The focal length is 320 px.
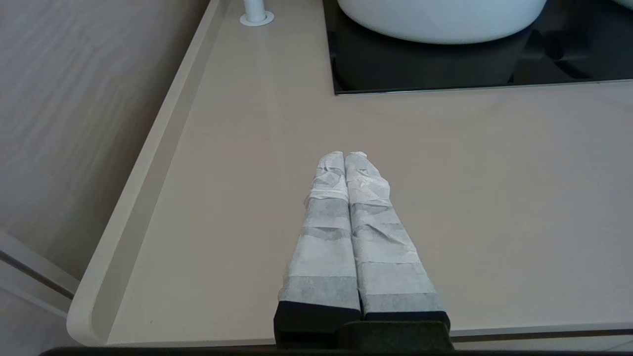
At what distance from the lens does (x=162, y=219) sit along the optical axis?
0.30 metres

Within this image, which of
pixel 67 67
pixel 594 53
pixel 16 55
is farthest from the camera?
pixel 594 53

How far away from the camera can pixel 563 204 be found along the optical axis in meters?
0.29

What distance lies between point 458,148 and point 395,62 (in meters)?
0.17

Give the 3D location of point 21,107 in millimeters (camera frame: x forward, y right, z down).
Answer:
(249, -231, -57)

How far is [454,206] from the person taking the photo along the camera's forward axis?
295mm

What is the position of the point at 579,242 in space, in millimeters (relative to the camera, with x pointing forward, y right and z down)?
(269, 215, 51)

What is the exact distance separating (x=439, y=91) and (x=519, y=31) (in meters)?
0.19

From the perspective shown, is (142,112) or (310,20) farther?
(310,20)

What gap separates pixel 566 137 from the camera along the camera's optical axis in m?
0.34

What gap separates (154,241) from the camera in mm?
282

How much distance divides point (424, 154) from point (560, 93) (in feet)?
0.67

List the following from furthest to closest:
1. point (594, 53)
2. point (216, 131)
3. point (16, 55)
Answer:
point (594, 53) > point (216, 131) > point (16, 55)

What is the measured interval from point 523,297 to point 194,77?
1.373 feet

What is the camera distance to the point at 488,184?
1.015ft

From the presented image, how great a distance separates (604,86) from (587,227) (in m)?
0.23

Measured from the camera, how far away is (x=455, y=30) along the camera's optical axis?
1.424ft

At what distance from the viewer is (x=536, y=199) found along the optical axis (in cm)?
29.6

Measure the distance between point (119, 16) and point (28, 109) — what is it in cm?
16.5

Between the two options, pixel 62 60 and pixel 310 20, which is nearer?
pixel 62 60

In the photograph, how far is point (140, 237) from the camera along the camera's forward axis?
28.0 centimetres

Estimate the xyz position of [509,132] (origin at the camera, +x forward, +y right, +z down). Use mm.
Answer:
(352, 206, -53)
